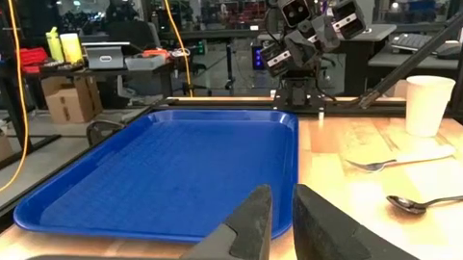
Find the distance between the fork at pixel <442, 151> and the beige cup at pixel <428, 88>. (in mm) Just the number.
125
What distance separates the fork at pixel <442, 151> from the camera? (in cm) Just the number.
53.9
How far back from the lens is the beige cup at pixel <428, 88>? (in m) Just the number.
0.580
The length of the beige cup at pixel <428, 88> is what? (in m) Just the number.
0.117
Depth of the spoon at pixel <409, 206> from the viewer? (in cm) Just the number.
38.3
